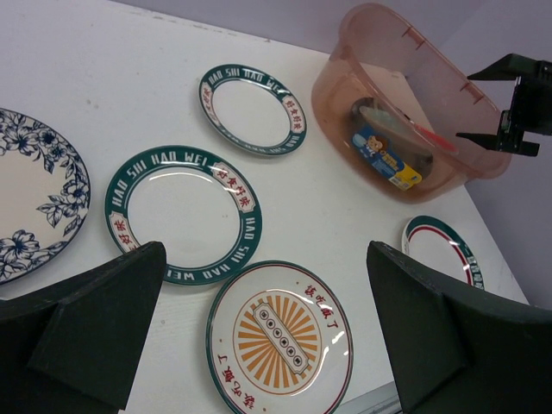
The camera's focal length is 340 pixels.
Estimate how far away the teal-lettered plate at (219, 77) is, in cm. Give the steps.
Real size ≈ 19.8 cm
Opposite edges: (203, 76), (302, 142)
Size in the image = sqrt((302 - 203)^2 + (142 - 76)^2) = 119 px
Depth = focal length * real size / size in the image = 340 * 19.8 / 119 = 56.6 cm
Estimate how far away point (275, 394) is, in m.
0.387
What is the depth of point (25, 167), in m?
0.380
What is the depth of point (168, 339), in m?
0.368
